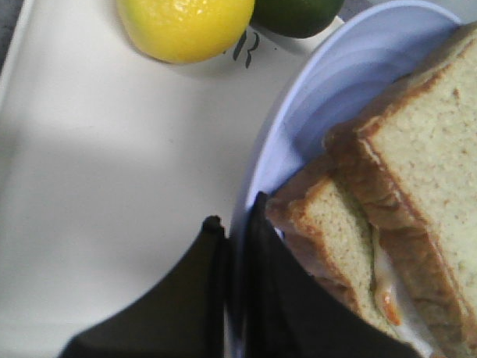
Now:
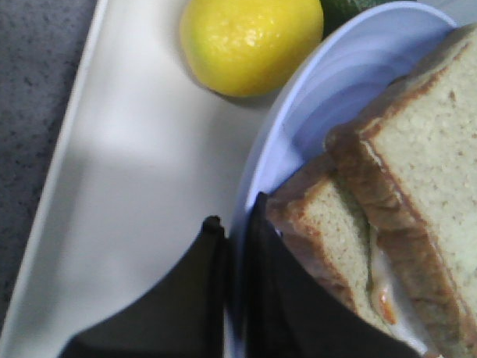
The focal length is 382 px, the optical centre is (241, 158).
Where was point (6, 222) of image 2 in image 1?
out of view
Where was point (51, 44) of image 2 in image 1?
out of view
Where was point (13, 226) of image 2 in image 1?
out of view
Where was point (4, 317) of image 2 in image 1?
out of view
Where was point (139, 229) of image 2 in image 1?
[104, 203]
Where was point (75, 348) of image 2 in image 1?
on the gripper
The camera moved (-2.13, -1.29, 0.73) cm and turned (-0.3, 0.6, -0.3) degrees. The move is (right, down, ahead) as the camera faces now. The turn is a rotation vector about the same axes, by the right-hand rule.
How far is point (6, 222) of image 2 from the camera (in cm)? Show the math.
Same point in image 1: out of view, so can't triangulate
Depth by eye ≈ 14.5 cm
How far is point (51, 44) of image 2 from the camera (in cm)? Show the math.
Same point in image 1: out of view, so can't triangulate
Depth by eye ≈ 16.4 cm
